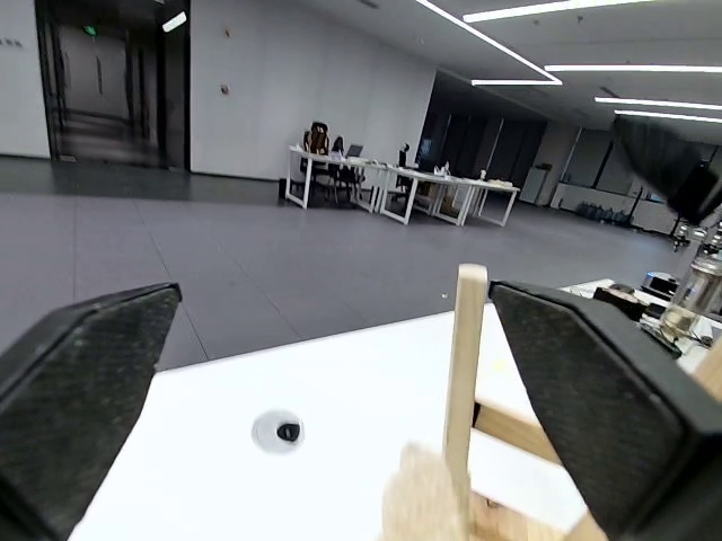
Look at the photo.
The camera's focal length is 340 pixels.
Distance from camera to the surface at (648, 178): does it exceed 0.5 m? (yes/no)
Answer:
no
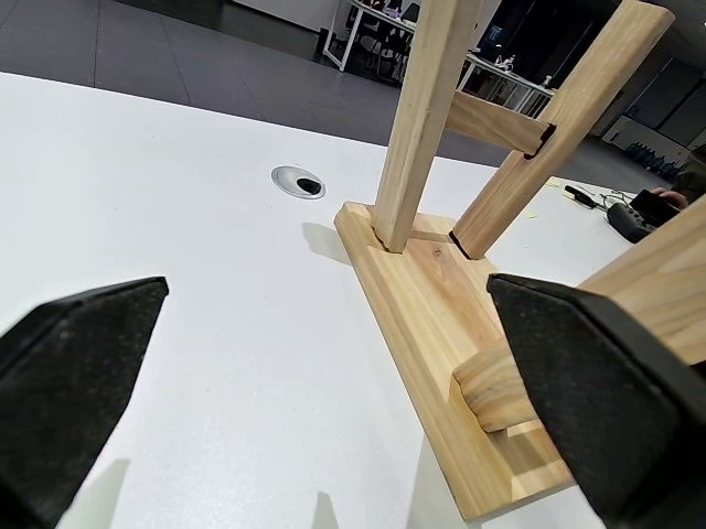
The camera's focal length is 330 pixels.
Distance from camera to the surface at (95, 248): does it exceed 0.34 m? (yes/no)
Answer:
no
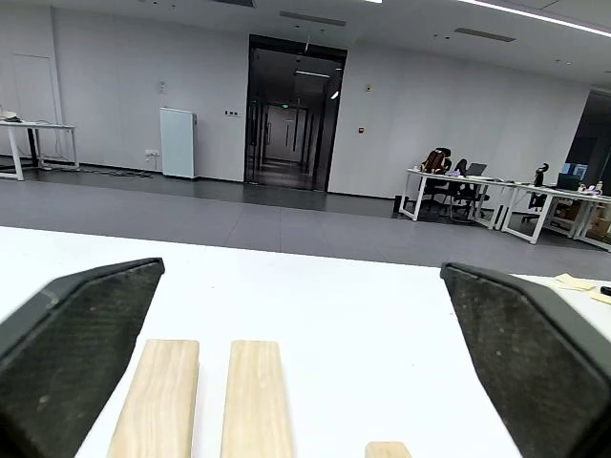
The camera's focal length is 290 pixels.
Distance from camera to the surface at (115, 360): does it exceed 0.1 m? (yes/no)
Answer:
no
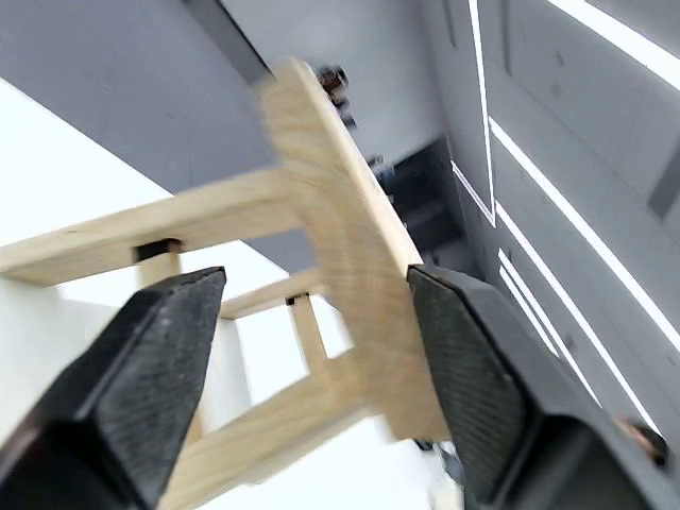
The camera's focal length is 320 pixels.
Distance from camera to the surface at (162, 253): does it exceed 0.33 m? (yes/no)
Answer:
no
